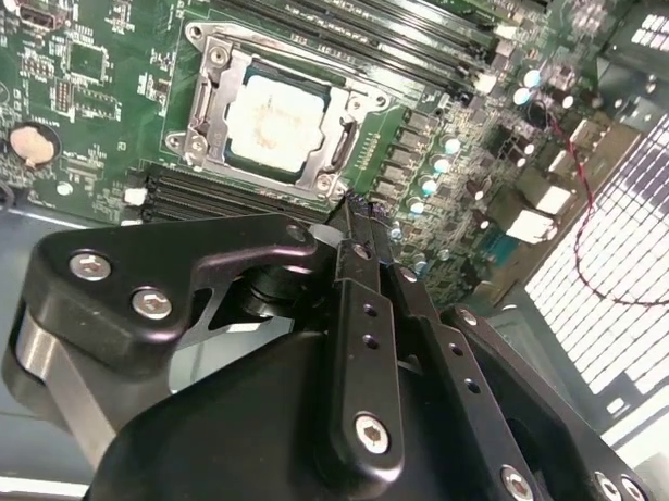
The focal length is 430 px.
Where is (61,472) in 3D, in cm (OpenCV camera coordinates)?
(-8.9, 7.2, 13.8)

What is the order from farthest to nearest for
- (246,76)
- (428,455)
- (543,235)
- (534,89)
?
(543,235), (534,89), (246,76), (428,455)

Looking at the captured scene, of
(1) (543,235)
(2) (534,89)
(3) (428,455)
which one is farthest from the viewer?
(1) (543,235)

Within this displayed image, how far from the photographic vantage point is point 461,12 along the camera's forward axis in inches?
7.76

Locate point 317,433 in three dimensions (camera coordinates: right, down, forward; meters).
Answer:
(-0.003, 0.027, 0.065)

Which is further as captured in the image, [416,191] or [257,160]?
[416,191]

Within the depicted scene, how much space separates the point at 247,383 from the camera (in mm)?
69

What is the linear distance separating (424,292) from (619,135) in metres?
0.167

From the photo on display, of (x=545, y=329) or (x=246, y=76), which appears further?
(x=545, y=329)

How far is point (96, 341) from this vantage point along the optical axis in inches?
2.58

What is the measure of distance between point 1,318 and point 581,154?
29.2 cm

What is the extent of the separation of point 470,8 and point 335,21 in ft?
0.205

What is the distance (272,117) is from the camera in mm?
213

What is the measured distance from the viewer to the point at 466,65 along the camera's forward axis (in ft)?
0.682

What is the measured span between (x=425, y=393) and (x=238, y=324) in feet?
0.152

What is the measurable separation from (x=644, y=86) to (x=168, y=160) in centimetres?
24.1

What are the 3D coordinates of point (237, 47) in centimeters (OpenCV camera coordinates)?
(-4.5, -9.4, 19.6)

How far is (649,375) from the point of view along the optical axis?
0.176 meters

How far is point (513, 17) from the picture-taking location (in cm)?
20.2

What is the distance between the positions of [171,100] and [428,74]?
128 mm

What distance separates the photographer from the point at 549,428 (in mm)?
89

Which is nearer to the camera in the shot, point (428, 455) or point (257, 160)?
point (428, 455)

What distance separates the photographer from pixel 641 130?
20.6cm
